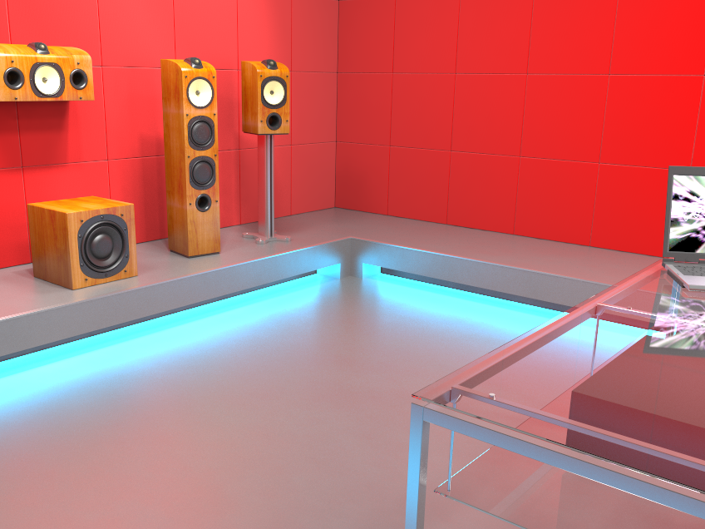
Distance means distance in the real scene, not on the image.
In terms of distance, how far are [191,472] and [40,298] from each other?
1362 millimetres

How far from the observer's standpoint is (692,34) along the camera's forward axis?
3.99 meters

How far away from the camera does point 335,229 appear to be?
4.85 m

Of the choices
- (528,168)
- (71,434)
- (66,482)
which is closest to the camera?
(66,482)

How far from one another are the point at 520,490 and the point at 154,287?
2491 millimetres

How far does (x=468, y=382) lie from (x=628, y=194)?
3.39 metres

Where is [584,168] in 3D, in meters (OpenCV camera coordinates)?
(1.38, -0.57, 4.47)

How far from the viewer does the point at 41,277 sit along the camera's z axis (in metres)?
3.49

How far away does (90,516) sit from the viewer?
2.03 meters

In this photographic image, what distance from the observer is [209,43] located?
450 centimetres

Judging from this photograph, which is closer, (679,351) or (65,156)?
(679,351)

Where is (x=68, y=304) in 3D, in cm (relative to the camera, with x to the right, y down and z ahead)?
(-122, 17, 313)

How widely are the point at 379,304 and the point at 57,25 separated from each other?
2.21 meters

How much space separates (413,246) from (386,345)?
42.8 inches

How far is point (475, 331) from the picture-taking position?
12.1 ft

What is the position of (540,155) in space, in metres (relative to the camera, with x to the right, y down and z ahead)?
(1.16, -0.67, 4.62)

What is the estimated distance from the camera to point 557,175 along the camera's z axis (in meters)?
4.57

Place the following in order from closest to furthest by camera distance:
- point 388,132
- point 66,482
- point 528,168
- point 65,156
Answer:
1. point 66,482
2. point 65,156
3. point 528,168
4. point 388,132

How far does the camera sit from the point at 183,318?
3779mm

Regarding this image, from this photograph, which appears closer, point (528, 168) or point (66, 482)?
point (66, 482)

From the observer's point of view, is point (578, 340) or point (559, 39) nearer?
point (578, 340)

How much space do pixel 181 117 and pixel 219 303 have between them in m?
1.01

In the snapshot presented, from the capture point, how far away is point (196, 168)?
12.8 ft
